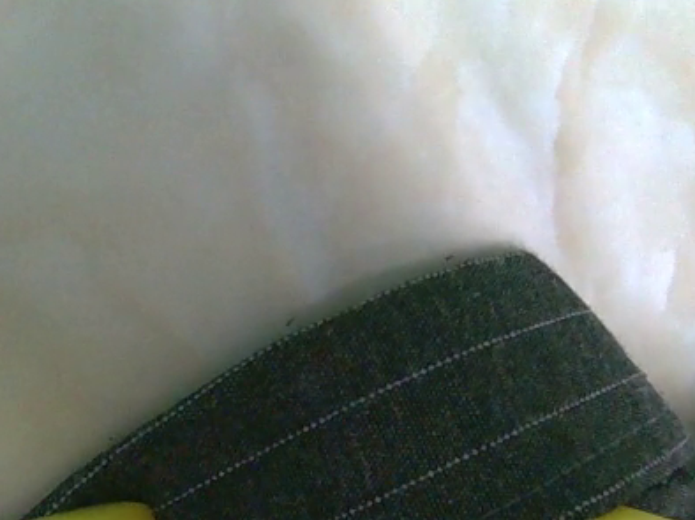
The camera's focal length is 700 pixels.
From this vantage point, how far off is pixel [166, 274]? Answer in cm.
Its depth is about 8.5 centimeters.
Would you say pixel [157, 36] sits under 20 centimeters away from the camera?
yes
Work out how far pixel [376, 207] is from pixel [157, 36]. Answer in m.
I'd say 0.035 meters.
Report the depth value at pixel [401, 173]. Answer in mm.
Somewhere near 94 millimeters.
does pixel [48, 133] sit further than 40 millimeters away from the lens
yes
